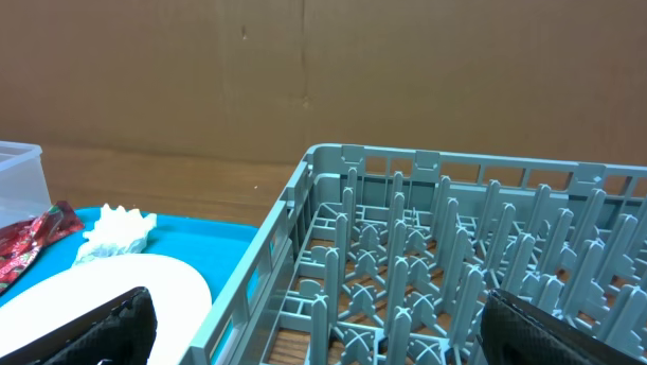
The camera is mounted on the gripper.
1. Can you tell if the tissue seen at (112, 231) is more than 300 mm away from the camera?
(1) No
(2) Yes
2
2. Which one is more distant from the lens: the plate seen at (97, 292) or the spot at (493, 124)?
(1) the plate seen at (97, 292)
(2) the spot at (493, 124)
2
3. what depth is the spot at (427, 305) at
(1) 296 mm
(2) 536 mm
1
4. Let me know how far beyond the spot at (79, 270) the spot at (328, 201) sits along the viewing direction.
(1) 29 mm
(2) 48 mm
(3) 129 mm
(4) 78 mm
3
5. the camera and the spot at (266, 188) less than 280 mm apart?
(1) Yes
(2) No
2
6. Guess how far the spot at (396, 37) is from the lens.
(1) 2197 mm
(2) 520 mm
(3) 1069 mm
2
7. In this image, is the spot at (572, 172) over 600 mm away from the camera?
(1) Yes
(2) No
2
